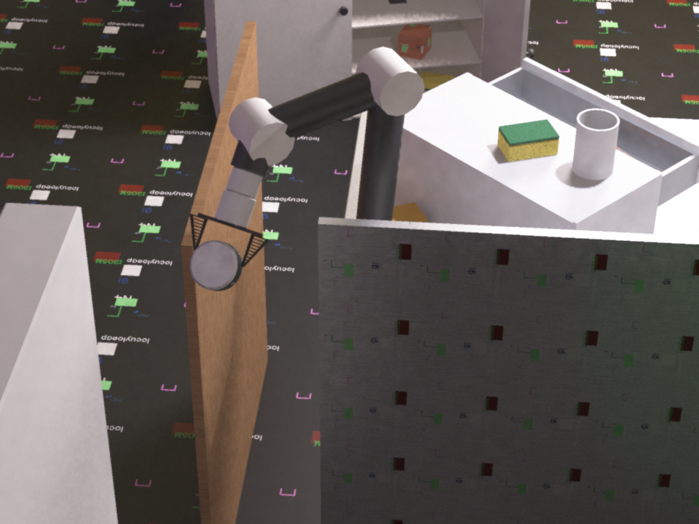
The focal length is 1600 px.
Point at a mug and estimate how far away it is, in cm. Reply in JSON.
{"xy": [595, 144], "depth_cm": 283.9}
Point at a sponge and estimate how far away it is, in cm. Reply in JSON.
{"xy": [528, 140], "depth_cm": 291.5}
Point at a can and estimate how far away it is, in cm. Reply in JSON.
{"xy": [215, 266], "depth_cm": 269.9}
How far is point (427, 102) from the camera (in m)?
3.10
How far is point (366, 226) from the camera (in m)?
2.69
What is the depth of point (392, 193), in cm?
277.7
